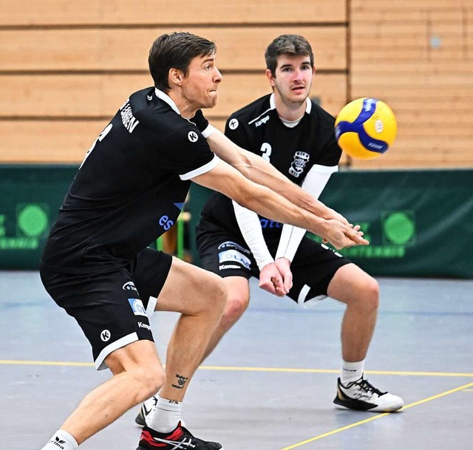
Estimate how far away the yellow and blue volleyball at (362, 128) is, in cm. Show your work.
Edge pixels: (334, 128), (397, 128)
Real span parallel to the image plane ~ 30.1 cm
Span in pixels = 397 - 334 = 63 px
Focal length ~ 1810 px
Depth = focal length * real span / span in pixels = 1810 * 30.1 / 63 = 864.8 cm
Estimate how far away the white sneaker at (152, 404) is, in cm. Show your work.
Edge pixels: (135, 422), (184, 421)
Real span parallel to the image plane ~ 22.8 cm
Span in pixels = sqrt((184 - 135)**2 + (422 - 421)**2) = 49 px
Depth = focal length * real span / span in pixels = 1810 * 22.8 / 49 = 842.2 cm
